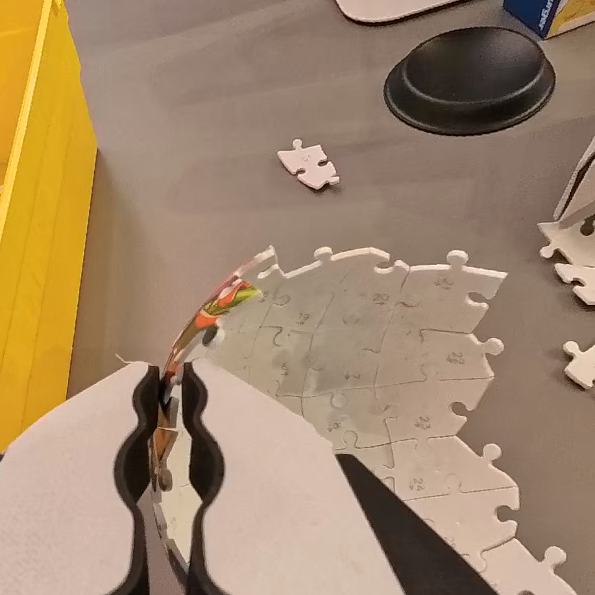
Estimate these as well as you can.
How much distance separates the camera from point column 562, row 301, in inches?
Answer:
11.0 inches
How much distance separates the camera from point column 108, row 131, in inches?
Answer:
15.0 inches
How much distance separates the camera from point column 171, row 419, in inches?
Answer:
5.1 inches
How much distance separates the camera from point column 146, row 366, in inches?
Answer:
4.6 inches
